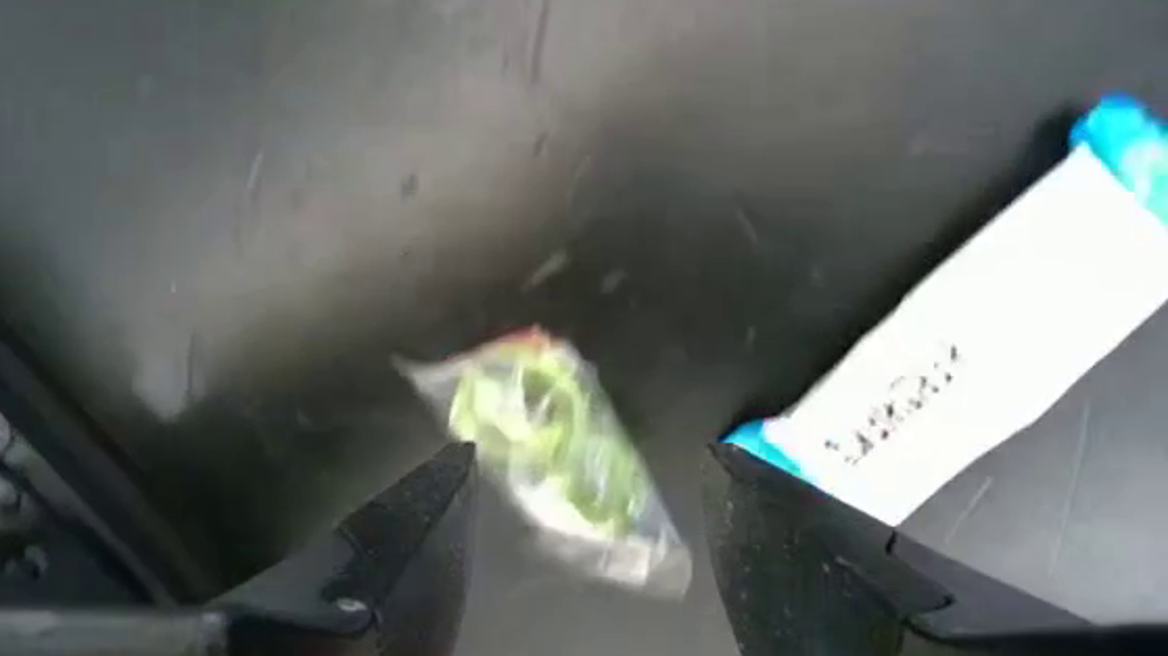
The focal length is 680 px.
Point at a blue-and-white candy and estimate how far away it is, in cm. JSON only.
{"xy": [962, 372], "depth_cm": 13.2}
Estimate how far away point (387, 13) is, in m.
0.133
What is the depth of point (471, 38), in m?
0.132
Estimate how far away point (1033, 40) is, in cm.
12.1
